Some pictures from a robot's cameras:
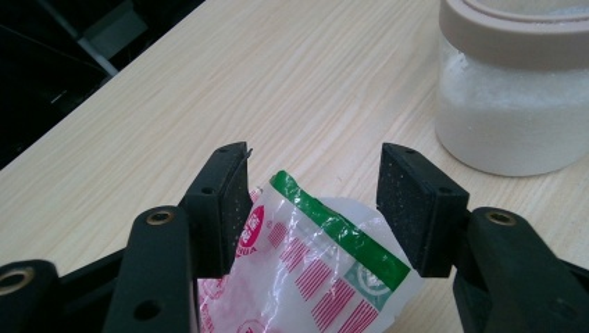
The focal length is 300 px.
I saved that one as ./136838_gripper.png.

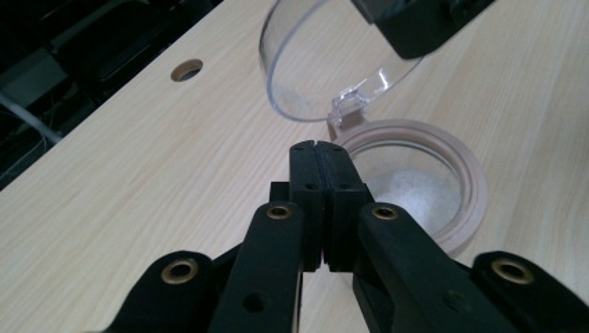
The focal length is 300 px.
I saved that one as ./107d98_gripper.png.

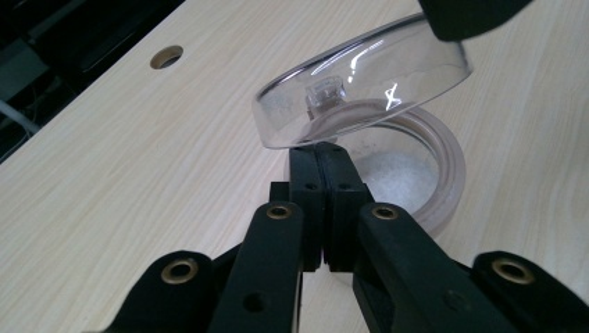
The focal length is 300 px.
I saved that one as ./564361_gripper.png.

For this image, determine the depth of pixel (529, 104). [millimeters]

238

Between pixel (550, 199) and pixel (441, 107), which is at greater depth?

pixel (441, 107)

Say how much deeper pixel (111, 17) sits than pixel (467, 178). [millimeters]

837

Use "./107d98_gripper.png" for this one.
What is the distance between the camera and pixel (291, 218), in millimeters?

74

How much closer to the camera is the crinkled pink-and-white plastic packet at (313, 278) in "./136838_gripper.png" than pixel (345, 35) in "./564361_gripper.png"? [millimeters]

209

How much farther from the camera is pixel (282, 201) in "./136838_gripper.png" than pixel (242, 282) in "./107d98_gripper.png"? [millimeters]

97

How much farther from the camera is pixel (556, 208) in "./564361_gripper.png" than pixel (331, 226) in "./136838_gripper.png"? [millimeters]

53

